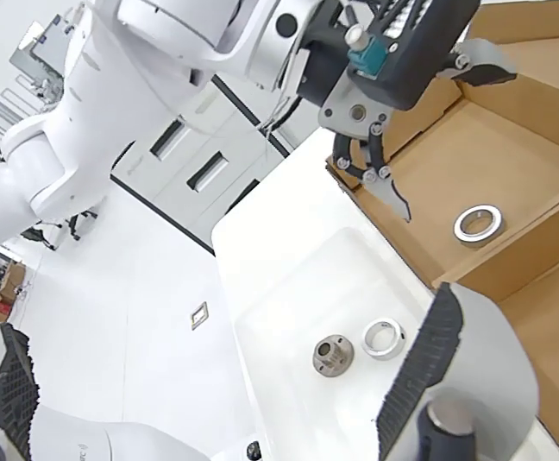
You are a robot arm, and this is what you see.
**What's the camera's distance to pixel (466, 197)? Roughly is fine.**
about 0.55 m

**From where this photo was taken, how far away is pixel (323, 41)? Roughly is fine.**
about 0.29 m

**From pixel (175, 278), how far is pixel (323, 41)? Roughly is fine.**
about 2.52 m

